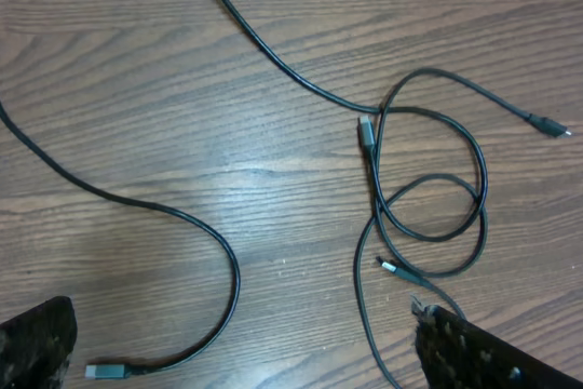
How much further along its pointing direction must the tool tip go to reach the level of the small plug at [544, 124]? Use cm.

26.0

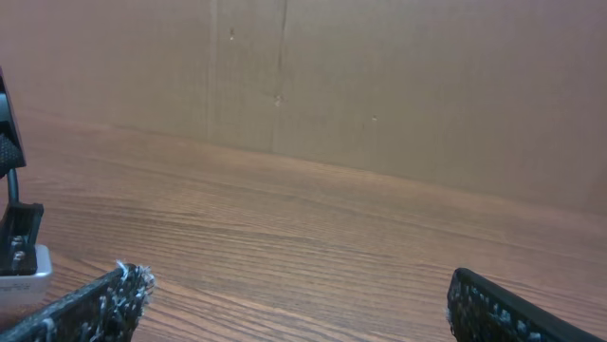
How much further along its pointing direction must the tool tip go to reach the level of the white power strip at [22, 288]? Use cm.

8.3

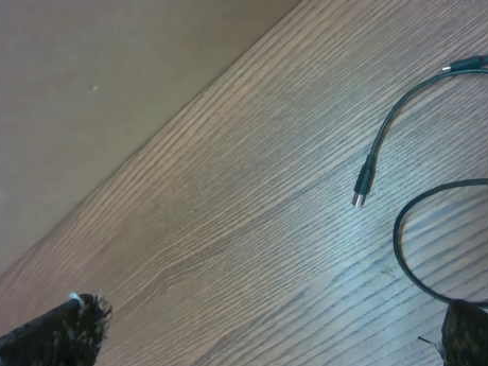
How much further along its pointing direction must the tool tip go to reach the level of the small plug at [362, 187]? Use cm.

22.8

